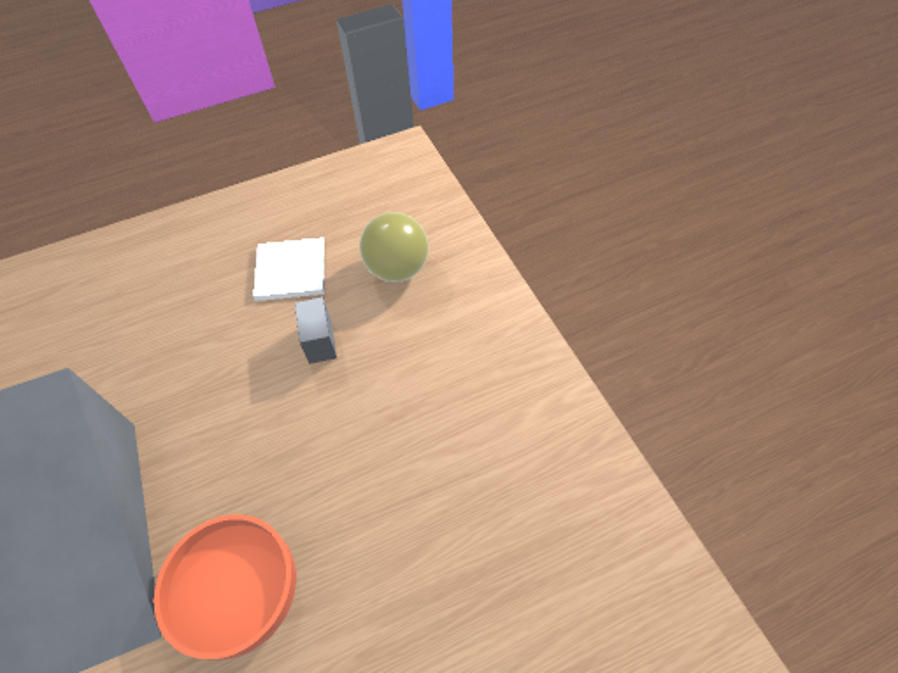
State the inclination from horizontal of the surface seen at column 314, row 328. Approximately 1 deg.
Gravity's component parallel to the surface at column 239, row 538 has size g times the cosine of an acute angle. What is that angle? Approximately 90 deg.
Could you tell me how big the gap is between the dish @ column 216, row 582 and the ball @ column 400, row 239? Approximately 23.9 cm.
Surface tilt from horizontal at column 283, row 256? Approximately 0 deg.
